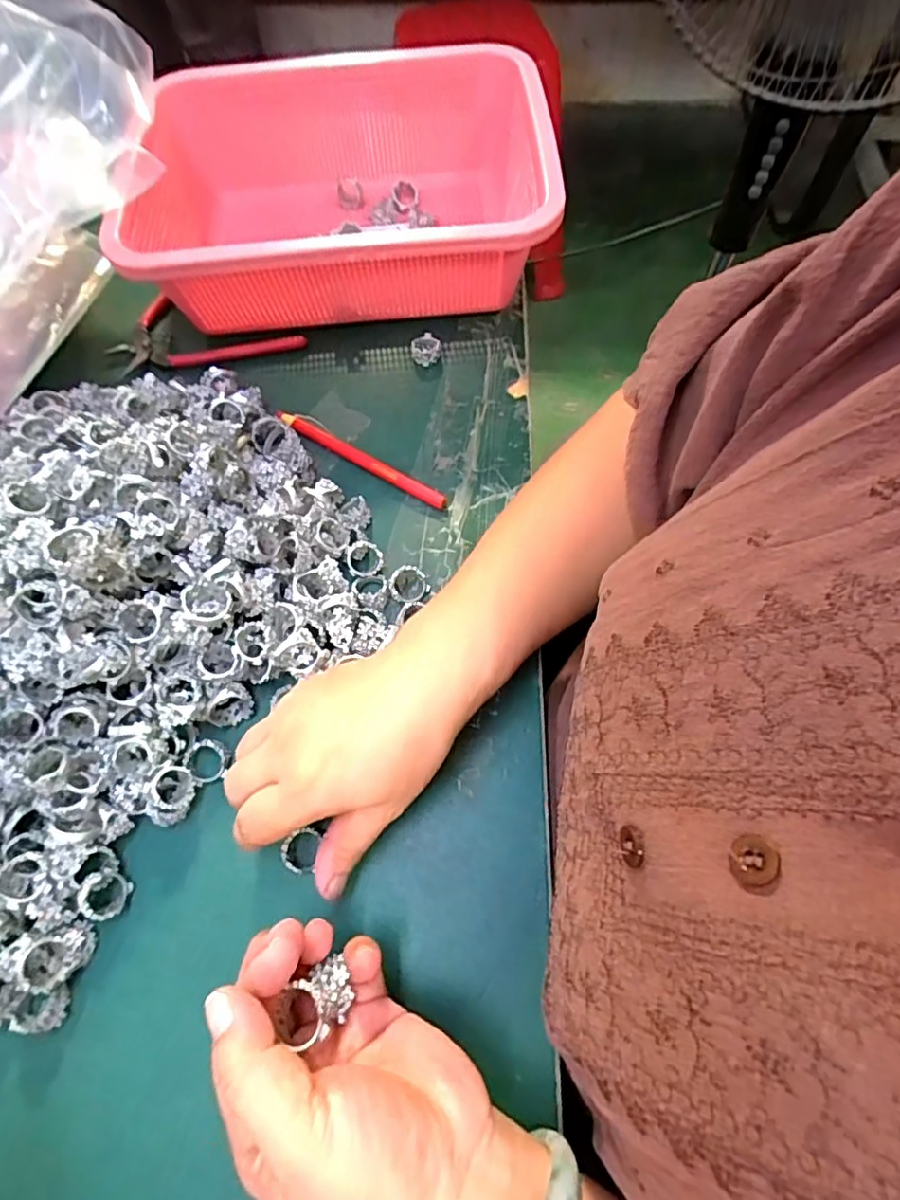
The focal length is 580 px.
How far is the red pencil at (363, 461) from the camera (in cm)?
39.8
